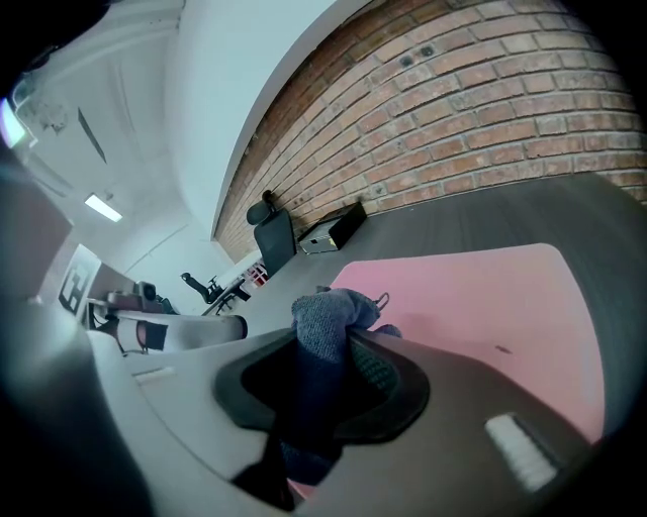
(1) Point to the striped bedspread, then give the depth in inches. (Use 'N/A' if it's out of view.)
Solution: N/A
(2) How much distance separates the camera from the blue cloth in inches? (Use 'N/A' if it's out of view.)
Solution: 3.7
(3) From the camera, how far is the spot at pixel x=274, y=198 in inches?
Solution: 38.8
